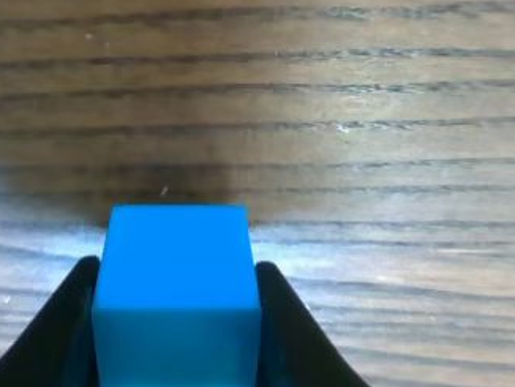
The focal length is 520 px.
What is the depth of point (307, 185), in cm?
10.9
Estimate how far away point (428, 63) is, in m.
0.097
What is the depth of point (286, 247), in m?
0.116
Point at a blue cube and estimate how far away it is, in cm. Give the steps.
Pixel: (176, 299)
Opposite edges: (93, 307), (259, 307)
Size in pixels = 259 - 93 = 166 px
Real size ~ 2.5 cm
Distance from the camera = focal length * real size / size in pixels = 520 * 2.5 / 166 = 7.8 cm
